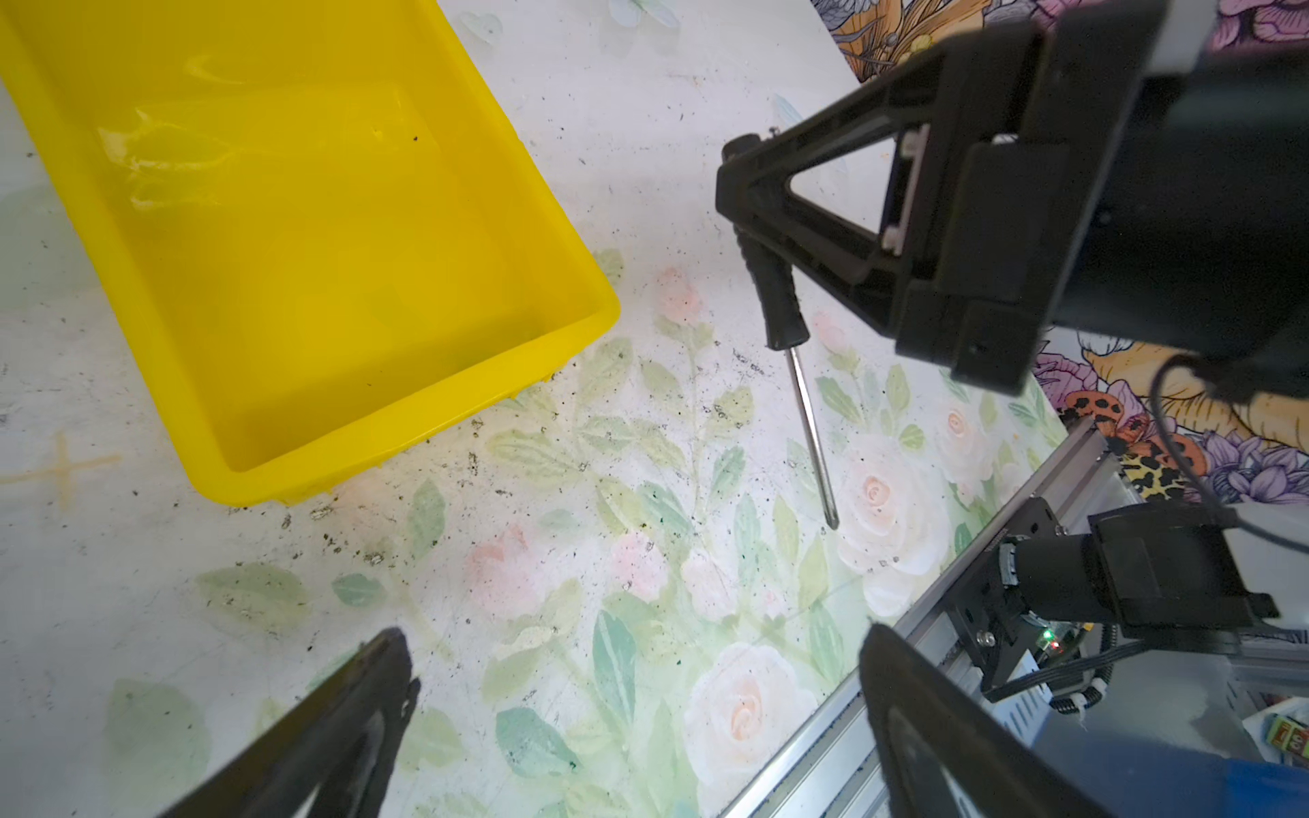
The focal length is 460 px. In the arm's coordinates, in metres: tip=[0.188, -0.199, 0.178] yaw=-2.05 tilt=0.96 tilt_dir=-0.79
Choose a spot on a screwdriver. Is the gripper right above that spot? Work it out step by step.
Screwdriver: pixel (770, 270)
Where the gripper would land: (502, 636)
Offset right in the image ~ 0.056 m
Offset up in the image ~ 0.115 m
Image right, in the arm's axes = (cos(yaw), sin(yaw)) = (cos(-2.05), sin(-2.05)) = (-0.461, -0.887)
Image up, in the arm's axes = (-sin(yaw), cos(yaw)) = (0.887, -0.461)
Move = offset right * image right + offset up * image up = 0.056 * (-0.461, -0.887) + 0.115 * (0.887, -0.461) = (0.076, -0.103) m
Goal = tip + move = (0.188, -0.199) + (0.076, -0.103) = (0.264, -0.302) m
Length of the move = sqrt(0.076**2 + (-0.103)**2) = 0.128 m
Lined up (within 0.02 m)? 0.128 >= 0.02, so no
